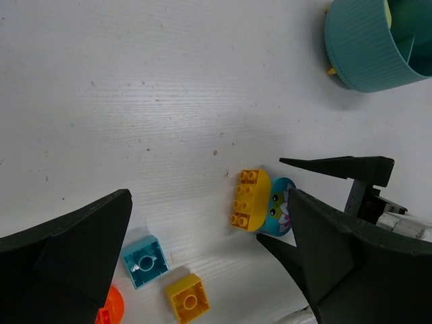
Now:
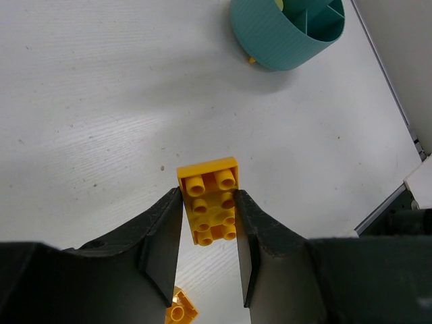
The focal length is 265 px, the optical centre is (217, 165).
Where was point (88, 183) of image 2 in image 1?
[142, 145]
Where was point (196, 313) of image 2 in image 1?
[207, 307]
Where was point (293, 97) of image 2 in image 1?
[359, 121]
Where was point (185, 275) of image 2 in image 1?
[205, 265]
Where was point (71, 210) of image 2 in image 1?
[119, 167]
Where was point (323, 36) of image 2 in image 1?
[415, 67]
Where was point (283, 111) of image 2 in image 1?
[345, 132]
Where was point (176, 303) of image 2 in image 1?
[191, 292]
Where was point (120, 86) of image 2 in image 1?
[199, 58]
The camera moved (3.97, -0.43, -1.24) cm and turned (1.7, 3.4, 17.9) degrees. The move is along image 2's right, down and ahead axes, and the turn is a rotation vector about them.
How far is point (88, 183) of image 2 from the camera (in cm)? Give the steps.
In image 1: (142, 145)
Lens distortion: small
Corrected for the turn = (142, 145) rotated by (-1.7, -3.4, -17.9) degrees = (124, 179)
Shift in x = 124 - 88 = 36 px
Pixels from centre = 124 - 217 = -93 px
Depth = (focal length * move right - pixels from centre * move ahead) / shift = (265 * 3.97 - (-93) * (-1.24)) / 36 = (1052.05 - 115.32) / 36 = 936.73 / 36 = 26.0 cm
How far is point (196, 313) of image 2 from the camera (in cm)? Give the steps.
In image 1: (207, 307)
Lens distortion: small
Corrected for the turn = (207, 307) rotated by (-1.7, -3.4, -17.9) degrees = (237, 316)
Shift in x = 237 - 196 = 41 px
Pixels from centre = 237 - 217 = 20 px
Depth = (focal length * move right - pixels from centre * move ahead) / shift = (265 * 3.97 - 20 * (-1.24)) / 41 = (1052.05 - (-24.8)) / 41 = 1076.85 / 41 = 26.3 cm
